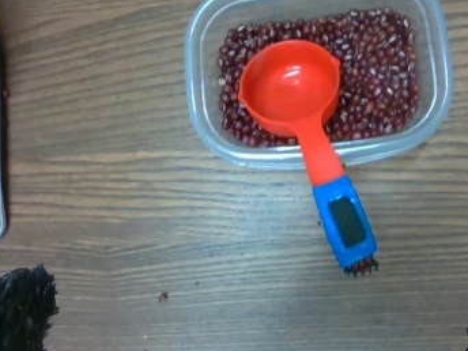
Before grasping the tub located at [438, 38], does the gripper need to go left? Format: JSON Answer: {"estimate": false}
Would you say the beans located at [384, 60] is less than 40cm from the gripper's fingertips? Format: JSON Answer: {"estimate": true}
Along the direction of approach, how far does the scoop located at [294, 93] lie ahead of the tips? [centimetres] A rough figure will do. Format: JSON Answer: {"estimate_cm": 21}
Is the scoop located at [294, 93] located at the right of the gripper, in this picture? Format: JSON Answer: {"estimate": true}
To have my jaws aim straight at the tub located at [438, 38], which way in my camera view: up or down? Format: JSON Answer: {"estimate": "up"}
